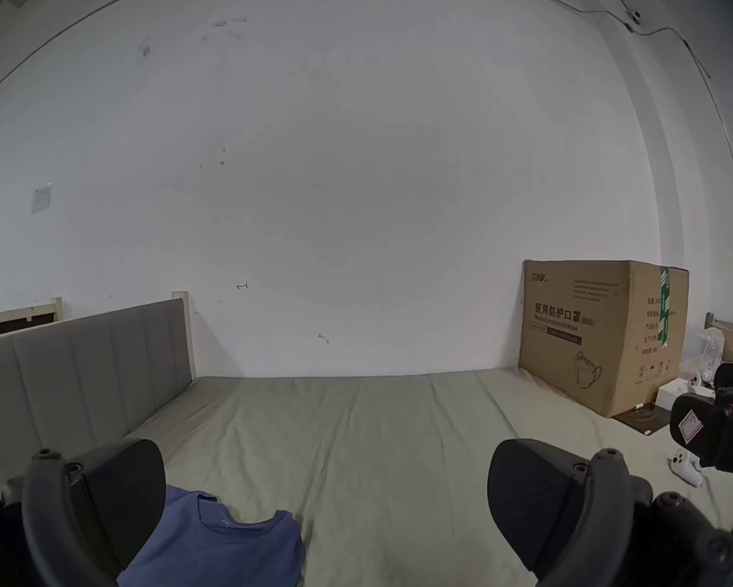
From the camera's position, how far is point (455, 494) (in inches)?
18.67

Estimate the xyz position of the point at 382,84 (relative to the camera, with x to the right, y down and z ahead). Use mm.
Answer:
(105, -944, 1104)

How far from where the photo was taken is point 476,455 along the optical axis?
0.605 meters

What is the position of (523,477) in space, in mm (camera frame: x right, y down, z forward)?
(48, 52, 67)

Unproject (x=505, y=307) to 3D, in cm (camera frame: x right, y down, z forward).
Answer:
(64.0, 5.6, 125.0)

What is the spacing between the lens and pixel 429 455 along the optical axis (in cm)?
61.7

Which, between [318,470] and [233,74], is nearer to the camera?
[318,470]

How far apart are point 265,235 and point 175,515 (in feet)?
3.273

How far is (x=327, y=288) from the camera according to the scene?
114.9 centimetres

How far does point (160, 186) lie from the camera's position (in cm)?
102.3

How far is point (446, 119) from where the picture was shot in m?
1.148

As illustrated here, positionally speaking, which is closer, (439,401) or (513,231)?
(439,401)

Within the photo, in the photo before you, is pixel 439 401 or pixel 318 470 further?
pixel 439 401

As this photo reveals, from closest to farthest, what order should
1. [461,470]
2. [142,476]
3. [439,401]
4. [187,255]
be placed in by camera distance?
[142,476]
[461,470]
[439,401]
[187,255]

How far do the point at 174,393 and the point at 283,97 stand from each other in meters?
1.309

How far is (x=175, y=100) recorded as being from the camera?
99.0 cm

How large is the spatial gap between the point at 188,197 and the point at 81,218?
695 millimetres

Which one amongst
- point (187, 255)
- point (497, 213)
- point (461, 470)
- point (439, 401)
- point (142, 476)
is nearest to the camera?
point (142, 476)

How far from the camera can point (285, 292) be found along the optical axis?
1.130 m

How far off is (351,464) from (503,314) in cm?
98.1

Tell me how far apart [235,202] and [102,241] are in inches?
29.26

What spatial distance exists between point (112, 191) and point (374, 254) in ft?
4.294

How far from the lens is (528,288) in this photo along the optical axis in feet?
4.016
